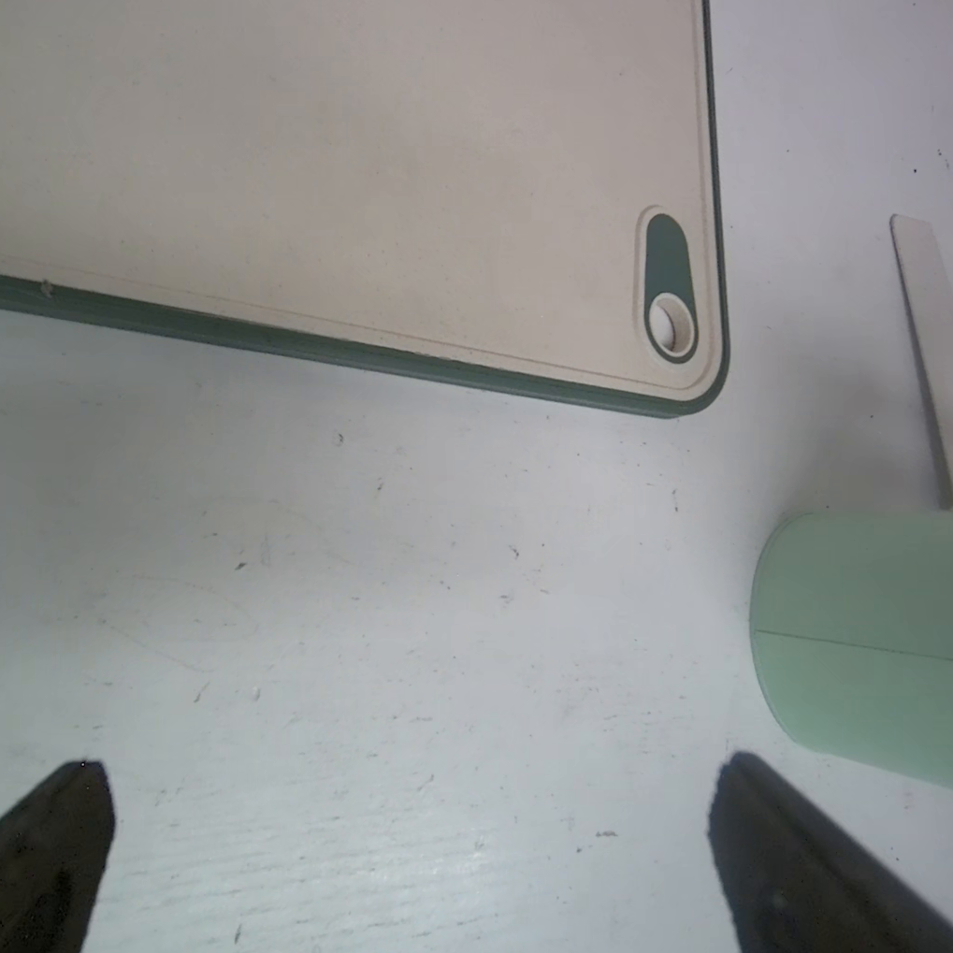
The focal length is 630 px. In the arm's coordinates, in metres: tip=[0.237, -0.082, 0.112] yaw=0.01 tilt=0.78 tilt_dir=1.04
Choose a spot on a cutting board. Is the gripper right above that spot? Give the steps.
Cutting board: pixel (327, 120)
Where the gripper would land: (258, 673)
Error right in the picture ≈ 0.016 m
Error up in the picture ≈ 0.171 m
Picture right, in the arm's axes = (cos(yaw), sin(yaw)) = (cos(0.01), sin(0.01)) = (1.000, 0.010)
Picture up, in the arm's axes = (-sin(yaw), cos(yaw)) = (-0.010, 1.000)
Move = error right · picture right + error up · picture up = 0.016 · (1.000, 0.010) + 0.171 · (-0.010, 1.000) = (0.014, 0.171) m
Goal = tip + move = (0.237, -0.082) + (0.014, 0.171) = (0.251, 0.089) m
Distance to move = √(0.014² + 0.171²) = 0.172 m
Lined up (within 0.02 m)? 0.172 ≥ 0.02, so no
